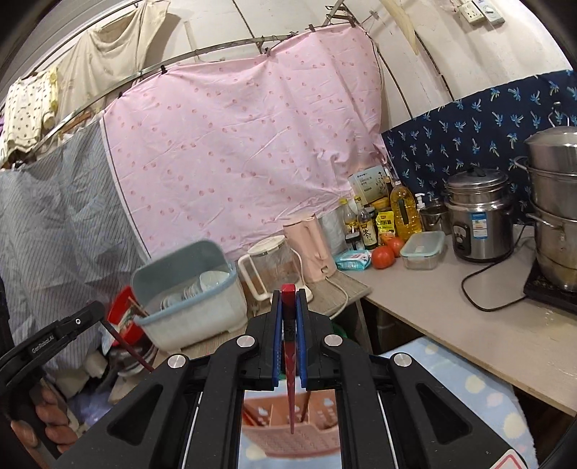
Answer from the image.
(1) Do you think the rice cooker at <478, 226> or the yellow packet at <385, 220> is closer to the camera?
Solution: the rice cooker
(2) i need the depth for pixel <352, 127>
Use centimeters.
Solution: roughly 95.8 cm
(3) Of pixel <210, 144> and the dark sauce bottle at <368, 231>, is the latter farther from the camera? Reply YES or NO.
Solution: YES
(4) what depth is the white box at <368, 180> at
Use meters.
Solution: roughly 1.068 m
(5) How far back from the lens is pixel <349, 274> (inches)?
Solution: roughly 33.1 in
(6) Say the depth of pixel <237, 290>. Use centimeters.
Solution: roughly 69.2 cm
